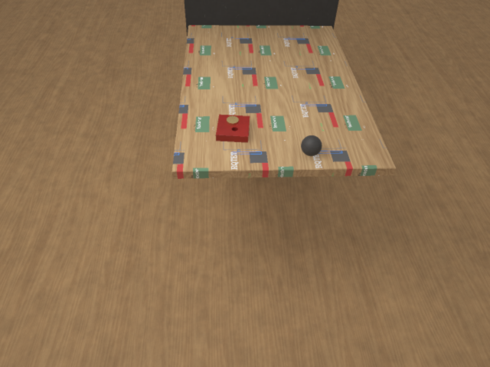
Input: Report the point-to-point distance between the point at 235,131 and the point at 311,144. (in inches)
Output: about 8.7 inches
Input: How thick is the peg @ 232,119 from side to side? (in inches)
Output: about 1.4 inches
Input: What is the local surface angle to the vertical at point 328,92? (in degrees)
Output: about 90 degrees
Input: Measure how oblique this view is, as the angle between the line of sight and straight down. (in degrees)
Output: about 44 degrees
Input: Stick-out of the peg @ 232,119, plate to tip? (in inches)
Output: about 0.3 inches
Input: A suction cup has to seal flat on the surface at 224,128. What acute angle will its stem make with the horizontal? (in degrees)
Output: about 90 degrees
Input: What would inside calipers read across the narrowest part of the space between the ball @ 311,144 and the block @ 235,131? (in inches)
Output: about 5.8 inches
